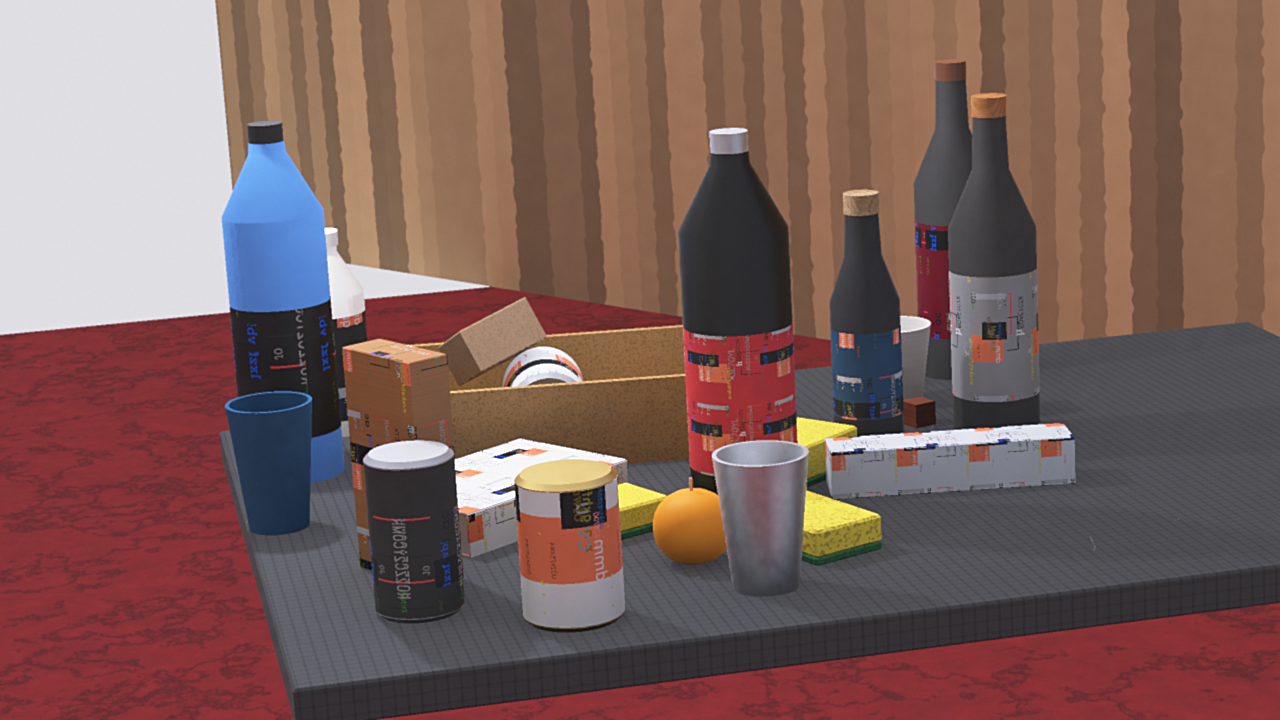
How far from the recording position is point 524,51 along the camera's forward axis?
6761 millimetres

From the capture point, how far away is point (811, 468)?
2.245 meters

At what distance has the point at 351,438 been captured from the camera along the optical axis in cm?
207.1

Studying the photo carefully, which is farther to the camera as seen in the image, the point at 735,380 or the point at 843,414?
the point at 843,414

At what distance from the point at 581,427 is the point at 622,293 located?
435.6 centimetres

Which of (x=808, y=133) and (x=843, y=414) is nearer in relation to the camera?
(x=843, y=414)

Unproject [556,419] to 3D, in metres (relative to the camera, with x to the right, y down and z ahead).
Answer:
(-0.072, 0.052, 2.332)

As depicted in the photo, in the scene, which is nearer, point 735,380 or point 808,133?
point 735,380

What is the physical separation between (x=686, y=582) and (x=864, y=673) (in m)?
2.090

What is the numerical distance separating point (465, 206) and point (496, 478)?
488.8 centimetres

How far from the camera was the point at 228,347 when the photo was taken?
21.314 ft

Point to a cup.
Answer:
(273, 459)

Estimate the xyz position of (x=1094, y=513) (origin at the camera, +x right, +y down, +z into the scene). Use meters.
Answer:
(0.360, 0.121, 2.129)

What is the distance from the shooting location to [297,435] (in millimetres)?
2177

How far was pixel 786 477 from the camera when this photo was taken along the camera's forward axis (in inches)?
76.64

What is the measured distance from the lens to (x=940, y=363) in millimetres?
2575

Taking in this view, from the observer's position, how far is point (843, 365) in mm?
2289

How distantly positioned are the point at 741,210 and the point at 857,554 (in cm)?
28.3
